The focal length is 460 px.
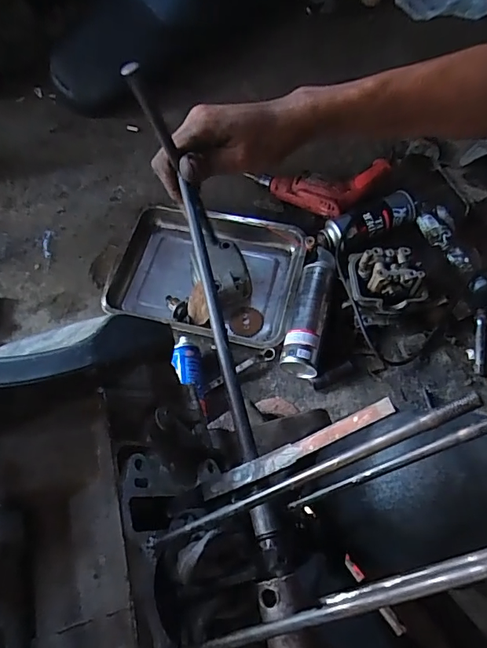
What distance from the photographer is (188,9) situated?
1.080 metres

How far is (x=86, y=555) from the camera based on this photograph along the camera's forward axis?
23.7 centimetres

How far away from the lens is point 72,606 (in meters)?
0.228

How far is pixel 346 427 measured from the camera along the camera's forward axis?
0.228 m

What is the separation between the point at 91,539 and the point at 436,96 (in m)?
0.443

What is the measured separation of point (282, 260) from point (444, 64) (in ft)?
1.695

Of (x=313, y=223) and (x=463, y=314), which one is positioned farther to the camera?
(x=313, y=223)

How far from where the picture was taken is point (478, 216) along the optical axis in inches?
34.47

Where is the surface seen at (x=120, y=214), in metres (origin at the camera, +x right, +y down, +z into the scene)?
(-0.270, -0.240, 1.010)

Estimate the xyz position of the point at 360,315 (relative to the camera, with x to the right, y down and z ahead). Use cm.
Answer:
(20.3, -1.4, 79.6)

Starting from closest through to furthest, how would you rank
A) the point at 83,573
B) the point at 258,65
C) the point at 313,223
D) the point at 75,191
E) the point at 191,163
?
the point at 83,573, the point at 191,163, the point at 313,223, the point at 75,191, the point at 258,65

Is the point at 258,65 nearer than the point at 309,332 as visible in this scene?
No

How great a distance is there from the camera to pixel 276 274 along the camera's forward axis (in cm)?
89.6

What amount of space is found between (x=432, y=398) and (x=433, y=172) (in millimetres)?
487

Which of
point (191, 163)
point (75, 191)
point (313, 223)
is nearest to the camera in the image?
point (191, 163)

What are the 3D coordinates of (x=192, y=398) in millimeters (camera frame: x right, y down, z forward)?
(-38, 55, 337)

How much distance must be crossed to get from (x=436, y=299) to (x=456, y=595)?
52.7 cm

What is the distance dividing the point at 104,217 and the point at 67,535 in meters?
0.862

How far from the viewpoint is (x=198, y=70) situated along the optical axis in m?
1.202

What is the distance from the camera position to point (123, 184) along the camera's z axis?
1.039 m

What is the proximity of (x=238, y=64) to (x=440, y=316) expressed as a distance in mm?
817

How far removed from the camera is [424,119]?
433mm

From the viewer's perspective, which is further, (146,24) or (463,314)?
(146,24)
